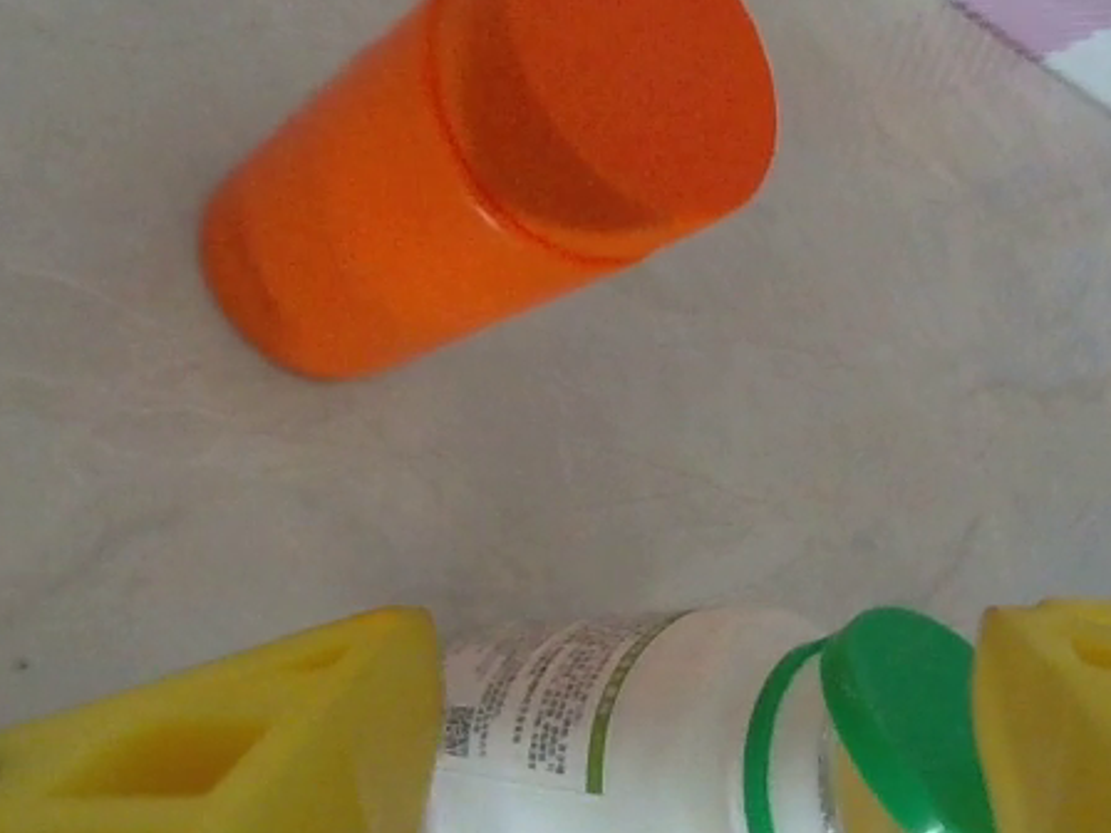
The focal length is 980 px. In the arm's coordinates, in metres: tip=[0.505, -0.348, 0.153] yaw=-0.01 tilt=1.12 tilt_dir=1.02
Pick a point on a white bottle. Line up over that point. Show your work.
White bottle: pixel (705, 744)
Where the gripper would land: (194, 692)
Error right in the picture ≈ 0.041 m
Error up in the picture ≈ -0.008 m
Picture right, in the arm's axes = (cos(yaw), sin(yaw)) = (cos(-0.01), sin(-0.01)) = (1.000, -0.010)
Picture up, in the arm's axes = (-sin(yaw), cos(yaw)) = (0.010, 1.000)
Move = error right * picture right + error up * picture up = 0.041 * (1.000, -0.010) + (-0.008) * (0.010, 1.000) = (0.041, -0.008) m
Goal = tip + move = (0.505, -0.348) + (0.041, -0.008) = (0.546, -0.356) m
Distance to move = sqrt(0.041^2 + (-0.008)^2) = 0.042 m
Lined up already (within 0.02 m)? 0.042 >= 0.02, so no
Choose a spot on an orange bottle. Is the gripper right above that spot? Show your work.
Orange bottle: pixel (561, 115)
Where the gripper would land: (194, 692)
Error right in the picture ≈ -0.011 m, ignoring height (the point only appears right of the landing spot because of the viewpoint)
Error up in the picture ≈ 0.064 m
Picture right, in the arm's axes = (cos(yaw), sin(yaw)) = (cos(-0.01), sin(-0.01)) = (1.000, -0.010)
Picture up, in the arm's axes = (-sin(yaw), cos(yaw)) = (0.010, 1.000)
Move = error right * picture right + error up * picture up = -0.011 * (1.000, -0.010) + 0.064 * (0.010, 1.000) = (-0.010, 0.064) m
Goal = tip + move = (0.505, -0.348) + (-0.010, 0.064) = (0.495, -0.284) m
Distance to move = sqrt((-0.010)^2 + 0.064^2) = 0.065 m
Lined up (within 0.02 m)? 0.065 >= 0.02, so no
